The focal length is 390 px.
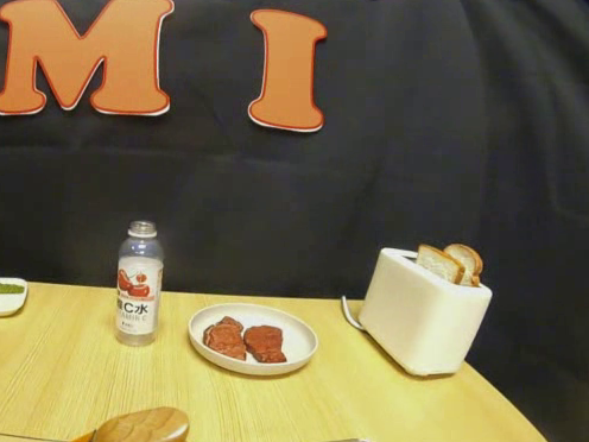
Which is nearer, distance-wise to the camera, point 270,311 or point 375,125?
point 270,311

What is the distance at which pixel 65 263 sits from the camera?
2.138 ft

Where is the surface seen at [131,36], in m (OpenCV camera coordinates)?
(-0.266, -0.421, 0.612)

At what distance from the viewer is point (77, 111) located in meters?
0.607

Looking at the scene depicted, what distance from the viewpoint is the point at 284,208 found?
771 mm

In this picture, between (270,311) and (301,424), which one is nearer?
(301,424)

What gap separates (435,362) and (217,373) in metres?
0.331

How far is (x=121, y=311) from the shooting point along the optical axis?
0.467 m

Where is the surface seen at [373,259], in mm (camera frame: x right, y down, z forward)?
(187, 91, 860)

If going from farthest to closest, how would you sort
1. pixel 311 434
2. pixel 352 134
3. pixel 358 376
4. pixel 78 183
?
pixel 352 134 > pixel 78 183 > pixel 358 376 > pixel 311 434

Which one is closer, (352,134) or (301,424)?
(301,424)

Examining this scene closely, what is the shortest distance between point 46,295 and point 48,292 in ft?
0.052

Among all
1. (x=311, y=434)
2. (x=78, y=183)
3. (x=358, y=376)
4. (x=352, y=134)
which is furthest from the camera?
(x=352, y=134)

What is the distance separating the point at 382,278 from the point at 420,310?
128 millimetres

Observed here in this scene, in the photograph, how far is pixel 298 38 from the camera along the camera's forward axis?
0.721m

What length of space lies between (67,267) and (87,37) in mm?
548

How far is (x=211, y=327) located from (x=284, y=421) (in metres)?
0.230

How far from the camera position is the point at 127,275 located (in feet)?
1.515

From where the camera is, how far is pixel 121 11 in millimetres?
595

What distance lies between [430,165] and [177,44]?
0.622 meters

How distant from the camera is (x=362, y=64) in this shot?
778 millimetres

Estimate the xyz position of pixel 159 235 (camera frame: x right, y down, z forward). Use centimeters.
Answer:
(-26.2, 3.2, 70.2)

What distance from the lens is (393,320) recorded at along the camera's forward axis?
59.0cm
